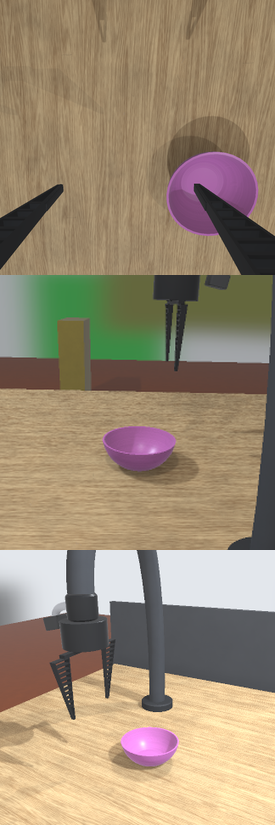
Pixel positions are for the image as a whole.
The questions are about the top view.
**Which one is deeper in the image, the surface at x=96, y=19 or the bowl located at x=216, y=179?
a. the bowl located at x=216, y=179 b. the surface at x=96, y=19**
a

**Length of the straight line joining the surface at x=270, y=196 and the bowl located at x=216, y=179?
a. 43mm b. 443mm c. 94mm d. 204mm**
c

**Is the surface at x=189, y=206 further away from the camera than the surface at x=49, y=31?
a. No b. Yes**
b

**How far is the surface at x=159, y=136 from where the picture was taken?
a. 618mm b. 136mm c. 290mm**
c

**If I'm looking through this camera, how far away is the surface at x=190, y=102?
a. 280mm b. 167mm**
a

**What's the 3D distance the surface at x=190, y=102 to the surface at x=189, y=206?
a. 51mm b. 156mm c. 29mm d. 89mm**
b

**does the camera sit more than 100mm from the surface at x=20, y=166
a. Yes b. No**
a

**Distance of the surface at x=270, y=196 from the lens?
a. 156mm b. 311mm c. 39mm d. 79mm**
b

